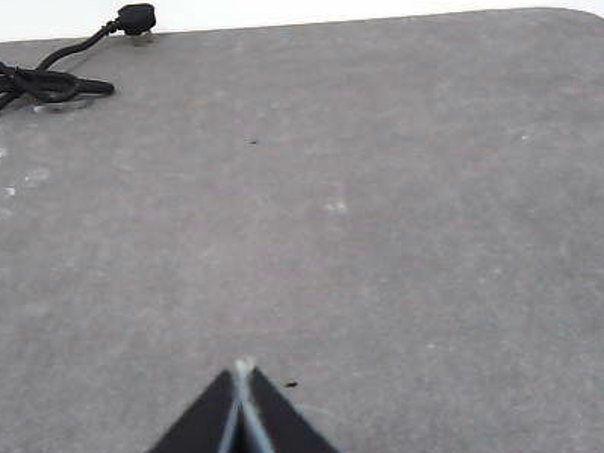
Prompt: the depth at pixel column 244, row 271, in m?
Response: 0.362 m

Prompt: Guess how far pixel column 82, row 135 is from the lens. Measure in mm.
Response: 511 mm

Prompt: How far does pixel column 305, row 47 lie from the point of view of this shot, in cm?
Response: 68.4 cm

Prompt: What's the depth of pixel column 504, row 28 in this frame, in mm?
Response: 731 mm

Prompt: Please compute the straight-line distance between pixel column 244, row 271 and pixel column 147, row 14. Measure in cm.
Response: 41.8 cm

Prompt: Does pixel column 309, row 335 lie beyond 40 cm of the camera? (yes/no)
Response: no

